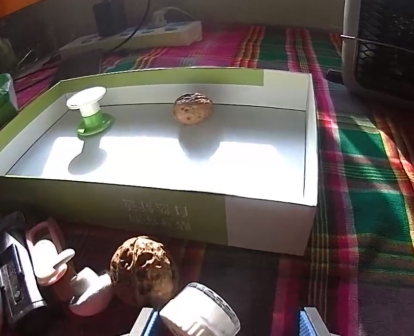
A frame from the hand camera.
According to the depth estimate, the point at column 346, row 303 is five inches from the camera.
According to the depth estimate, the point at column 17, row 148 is nine inches from the camera.
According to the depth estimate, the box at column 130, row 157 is eight inches from the camera.
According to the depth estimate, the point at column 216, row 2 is twenty-one inches from the camera.
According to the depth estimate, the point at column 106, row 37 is nineteen inches from the camera.
